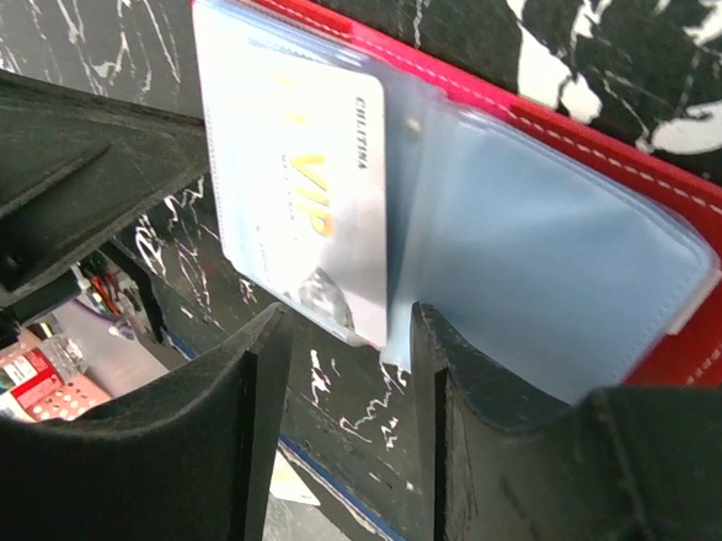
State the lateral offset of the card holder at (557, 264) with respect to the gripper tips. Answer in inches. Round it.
right by 2
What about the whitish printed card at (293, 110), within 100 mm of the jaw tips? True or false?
true
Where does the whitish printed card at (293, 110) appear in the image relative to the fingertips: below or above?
above
